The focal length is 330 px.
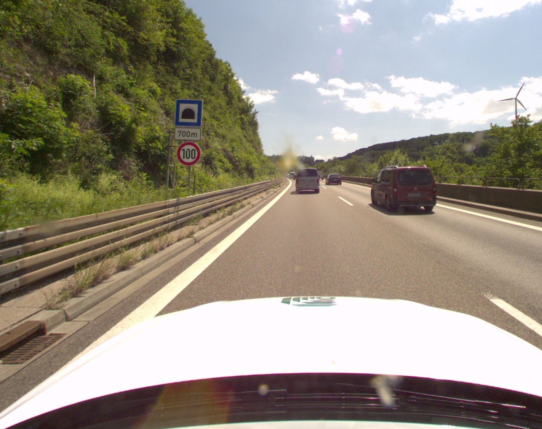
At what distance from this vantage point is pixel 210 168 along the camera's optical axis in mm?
23188

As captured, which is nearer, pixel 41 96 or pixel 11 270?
pixel 11 270

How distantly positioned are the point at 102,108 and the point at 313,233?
977 centimetres

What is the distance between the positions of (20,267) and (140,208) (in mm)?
2661

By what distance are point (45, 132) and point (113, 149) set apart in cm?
400

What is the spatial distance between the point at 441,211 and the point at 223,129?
76.7ft

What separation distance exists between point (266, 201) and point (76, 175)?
10.1 metres

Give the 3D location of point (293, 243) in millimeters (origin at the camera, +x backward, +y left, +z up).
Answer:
(-7408, -528, -592)

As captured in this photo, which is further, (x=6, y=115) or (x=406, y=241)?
(x=6, y=115)

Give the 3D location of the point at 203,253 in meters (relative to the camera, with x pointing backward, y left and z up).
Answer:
(-6.82, 1.27, -0.72)

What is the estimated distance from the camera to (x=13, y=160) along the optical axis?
7.95 meters

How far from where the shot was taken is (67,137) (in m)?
9.02

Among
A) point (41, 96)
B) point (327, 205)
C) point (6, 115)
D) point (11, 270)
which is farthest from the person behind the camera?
point (327, 205)

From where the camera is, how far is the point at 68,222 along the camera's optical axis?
4.80 metres

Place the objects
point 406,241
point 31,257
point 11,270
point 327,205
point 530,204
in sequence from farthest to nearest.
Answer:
1. point 327,205
2. point 530,204
3. point 406,241
4. point 31,257
5. point 11,270

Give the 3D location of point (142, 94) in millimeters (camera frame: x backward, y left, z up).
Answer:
(-17773, 6737, 6313)

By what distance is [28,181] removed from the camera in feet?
25.2

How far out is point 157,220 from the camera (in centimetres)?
746

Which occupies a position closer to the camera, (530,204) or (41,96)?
(41,96)

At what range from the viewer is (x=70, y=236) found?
4899 mm

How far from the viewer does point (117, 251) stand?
5129 millimetres

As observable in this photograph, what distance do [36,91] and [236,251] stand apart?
8659 millimetres

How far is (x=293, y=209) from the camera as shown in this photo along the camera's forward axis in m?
14.4
